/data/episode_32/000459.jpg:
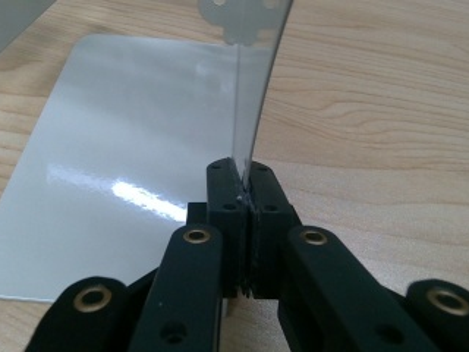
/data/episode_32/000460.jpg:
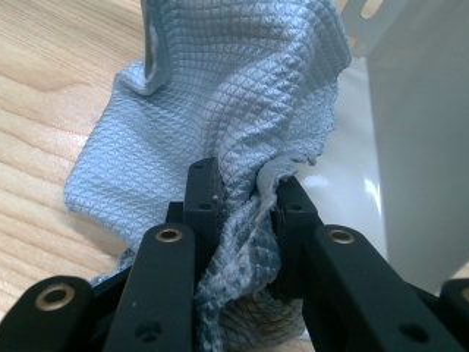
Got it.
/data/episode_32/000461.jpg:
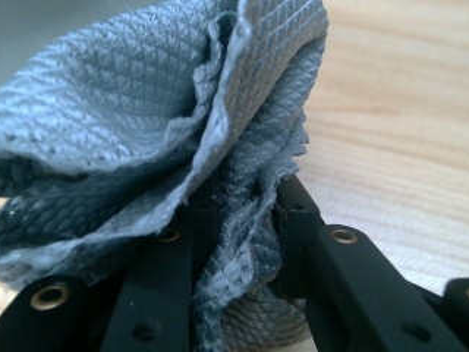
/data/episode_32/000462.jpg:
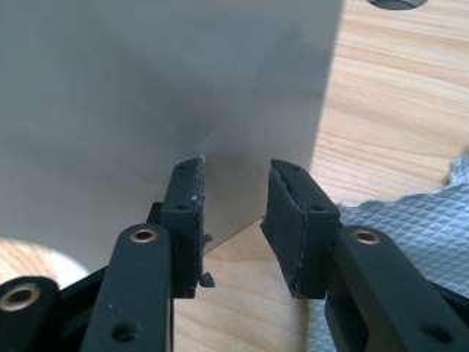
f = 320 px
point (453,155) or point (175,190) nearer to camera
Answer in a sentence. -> Comparing how far point (453,155) and point (175,190) are from the camera, the nearer is point (175,190).
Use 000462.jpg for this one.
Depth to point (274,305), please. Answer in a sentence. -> The distance between the lens and point (274,305) is 14.6 centimeters.
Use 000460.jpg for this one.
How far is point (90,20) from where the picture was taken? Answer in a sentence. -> The depth of point (90,20) is 15.0 centimeters.
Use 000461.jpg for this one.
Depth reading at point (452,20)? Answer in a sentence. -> As far as I can tell, point (452,20) is 18.5 centimeters from the camera.
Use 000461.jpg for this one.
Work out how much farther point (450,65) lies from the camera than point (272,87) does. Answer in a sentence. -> From the viewpoint, point (450,65) is farther than point (272,87) by approximately 7.2 centimeters.
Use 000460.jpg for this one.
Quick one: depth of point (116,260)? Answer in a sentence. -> Looking through the camera, point (116,260) is about 9.5 centimeters away.
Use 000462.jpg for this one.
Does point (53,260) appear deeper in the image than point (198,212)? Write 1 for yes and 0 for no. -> 1
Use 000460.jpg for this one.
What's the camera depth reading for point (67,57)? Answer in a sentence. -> The range from the camera to point (67,57) is 13.7 centimeters.
